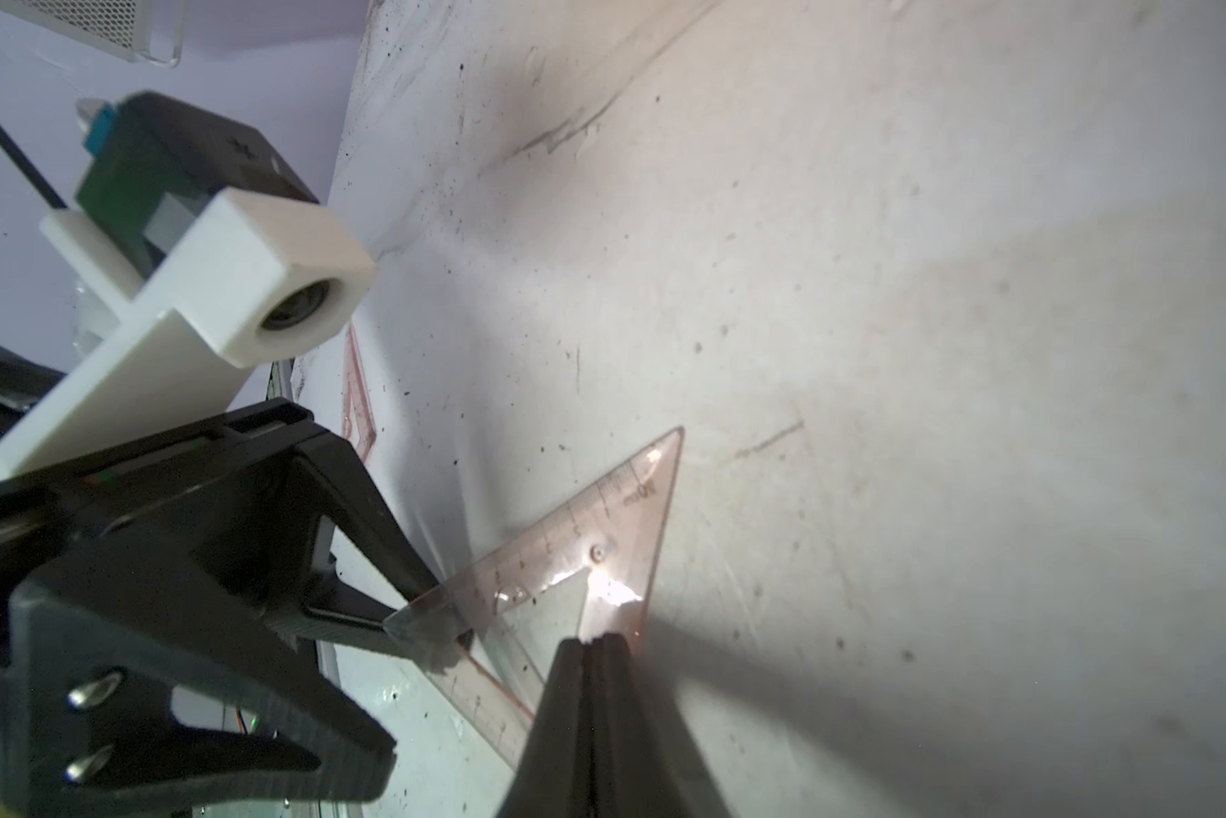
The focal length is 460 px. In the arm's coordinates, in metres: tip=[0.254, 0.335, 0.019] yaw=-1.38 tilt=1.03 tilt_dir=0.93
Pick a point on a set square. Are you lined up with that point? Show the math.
Set square: at (620, 538)
Spot straight below the gripper: (591, 661)
Gap right in the picture ≈ 0.002 m
Gap up in the picture ≈ 0.023 m
Picture right, in the arm's axes = (cos(yaw), sin(yaw)) = (cos(-1.38), sin(-1.38)) = (0.190, -0.982)
Picture up, in the arm's axes = (-sin(yaw), cos(yaw)) = (0.982, 0.190)
Move = gap right × picture right + gap up × picture up = 0.002 × (0.190, -0.982) + 0.023 × (0.982, 0.190) = (0.023, 0.002) m
Target = tip + move = (0.254, 0.335) + (0.023, 0.002) = (0.277, 0.337) m
Length of the move = √(0.023² + 0.002²) = 0.023 m
Lined up (within 0.02 m)? 0.023 ≥ 0.02, so no
